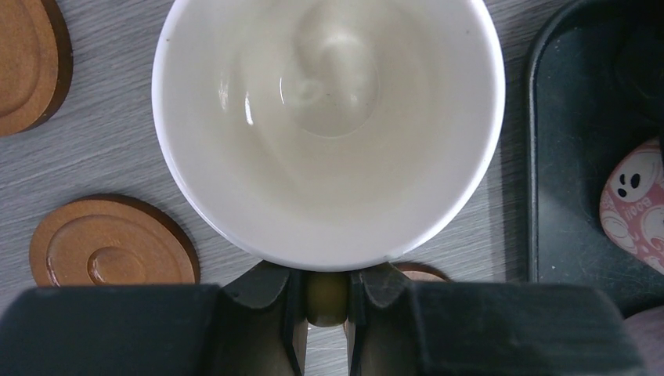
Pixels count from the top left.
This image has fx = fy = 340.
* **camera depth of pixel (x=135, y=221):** 8 inches
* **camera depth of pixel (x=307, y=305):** 4 inches
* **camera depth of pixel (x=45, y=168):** 8 inches
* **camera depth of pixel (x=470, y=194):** 3 inches
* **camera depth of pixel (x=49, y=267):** 9 inches
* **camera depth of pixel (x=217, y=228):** 3 inches
